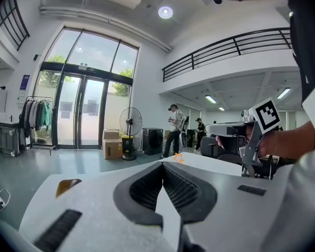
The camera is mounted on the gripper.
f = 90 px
Need the camera-distance difference: the spot at pixel (x=123, y=81) minus the spot at pixel (x=101, y=97). (in meters)
Answer:
0.4
The spot at pixel (x=106, y=148) — depth? (in meters)
Answer:
2.1
What's the 3D distance the spot at pixel (x=101, y=135) to the spot at pixel (x=106, y=148)? (in meters)
Answer:
0.9
How far into the scene is the spot at pixel (x=101, y=135), counting from the camera? (in meters)
Answer:
2.7
delta depth the spot at pixel (x=139, y=79) vs the spot at pixel (x=113, y=132)? (in meters)
Answer:
0.7
Give the depth of the spot at pixel (x=129, y=104) relative to the camera. (in meters)
Answer:
3.3
In three-dimensional space, how far apart are the spot at pixel (x=123, y=81) and the spot at pixel (x=101, y=97)? (in meters)
Answer:
1.1
